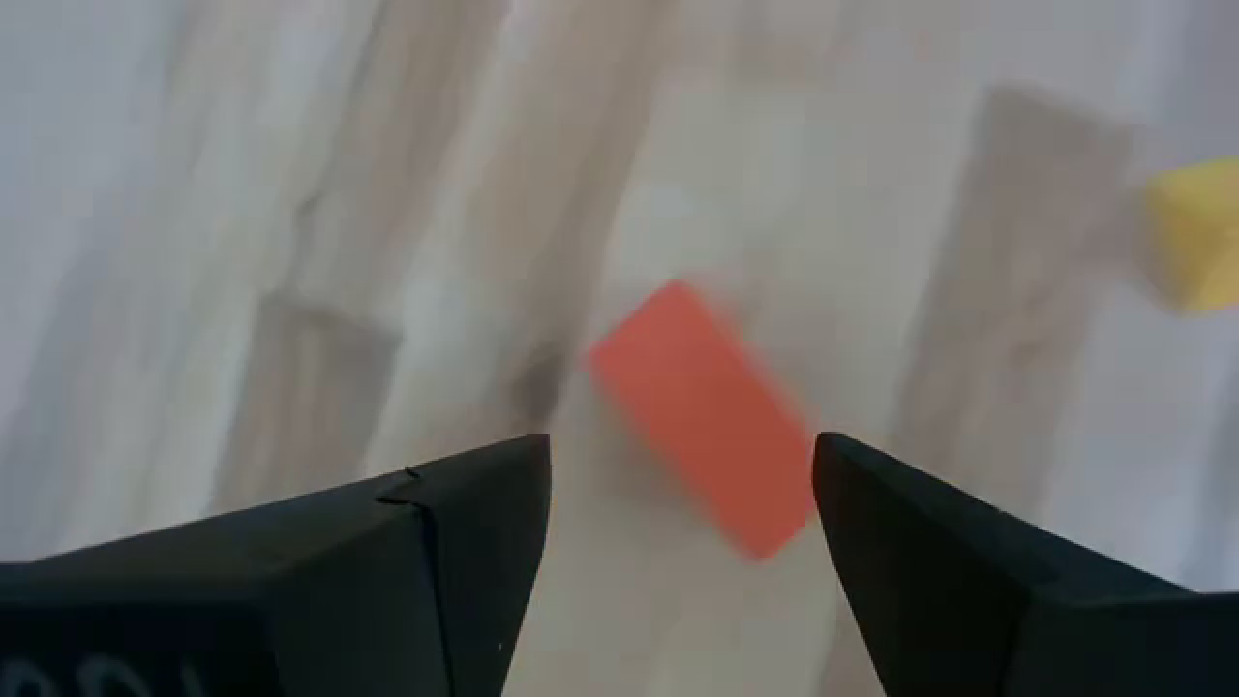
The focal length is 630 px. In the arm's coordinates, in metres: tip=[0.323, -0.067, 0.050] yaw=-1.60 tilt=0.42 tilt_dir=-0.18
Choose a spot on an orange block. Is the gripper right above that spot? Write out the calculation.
Orange block: pixel (682, 378)
Where the gripper would land: (664, 451)
Gap right in the image ≈ 0.004 m
Gap up in the image ≈ 0.016 m
Image right, in the arm's axes = (cos(yaw), sin(yaw)) = (cos(-1.60), sin(-1.60)) = (-0.029, -1.000)
Image up, in the arm's axes = (-sin(yaw), cos(yaw)) = (1.000, -0.029)
Move = gap right * image right + gap up * image up = 0.004 * (-0.029, -1.000) + 0.016 * (1.000, -0.029) = (0.016, -0.004) m
Target = tip + move = (0.323, -0.067) + (0.016, -0.004) = (0.339, -0.071) m
Length of the move = sqrt(0.016^2 + (-0.004)^2) = 0.016 m
Lined up (within 0.02 m)? 0.016 < 0.02, so yes
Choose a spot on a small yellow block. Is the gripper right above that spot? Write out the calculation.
Small yellow block: pixel (1193, 192)
Where the gripper would land: (664, 451)
Gap right in the image ≈ 0.150 m
Gap up in the image ≈ 0.068 m
Image right, in the arm's axes = (cos(yaw), sin(yaw)) = (cos(-1.60), sin(-1.60)) = (-0.029, -1.000)
Image up, in the arm's axes = (-sin(yaw), cos(yaw)) = (1.000, -0.029)
Move = gap right * image right + gap up * image up = 0.150 * (-0.029, -1.000) + 0.068 * (1.000, -0.029) = (0.064, -0.152) m
Target = tip + move = (0.323, -0.067) + (0.064, -0.152) = (0.387, -0.219) m
Length of the move = sqrt(0.064^2 + (-0.152)^2) = 0.165 m
Lined up (within 0.02 m)? 0.165 >= 0.02, so no
